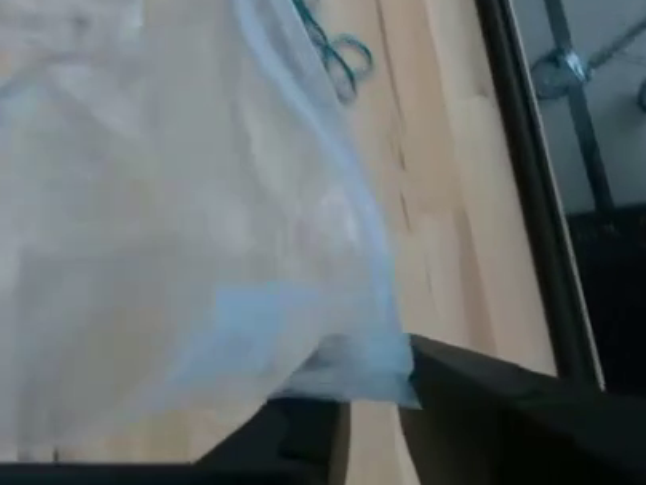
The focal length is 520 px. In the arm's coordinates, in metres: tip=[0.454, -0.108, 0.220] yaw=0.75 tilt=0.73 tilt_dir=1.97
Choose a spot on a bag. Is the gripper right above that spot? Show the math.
Bag: pixel (358, 367)
Spot straight below the gripper: (371, 354)
Error right in the image ~ -0.010 m
Error up in the image ~ -0.005 m
Image right, in the arm's axes = (cos(yaw), sin(yaw)) = (cos(0.75), sin(0.75)) = (0.732, 0.682)
Image up, in the arm's axes = (-sin(yaw), cos(yaw)) = (-0.682, 0.732)
Move = error right * image right + error up * image up = -0.010 * (0.732, 0.682) + (-0.005) * (-0.682, 0.732) = (-0.004, -0.010) m
New position = tip + move = (0.454, -0.108) + (-0.004, -0.010) = (0.450, -0.118) m
Distance to move = sqrt((-0.004)**2 + (-0.010)**2) = 0.011 m
Lined up (within 0.02 m)? 0.011 < 0.02, so yes
